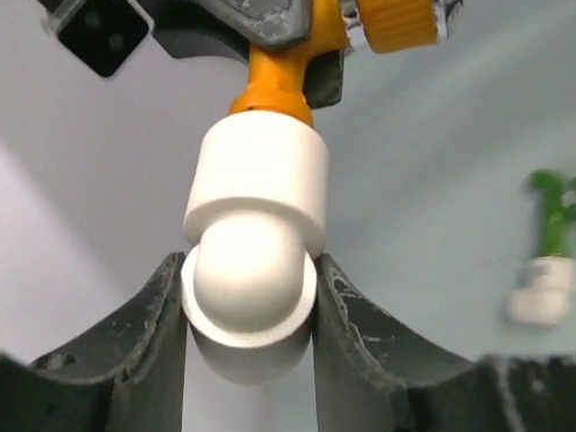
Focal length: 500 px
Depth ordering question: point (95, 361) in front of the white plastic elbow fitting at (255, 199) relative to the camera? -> yes
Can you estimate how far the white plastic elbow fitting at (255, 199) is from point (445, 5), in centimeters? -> approximately 9 cm
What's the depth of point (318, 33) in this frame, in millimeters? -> approximately 166 mm
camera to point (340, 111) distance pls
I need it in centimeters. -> approximately 89 cm
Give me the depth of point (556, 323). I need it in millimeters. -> approximately 477 mm
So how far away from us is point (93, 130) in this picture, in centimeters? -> approximately 78 cm
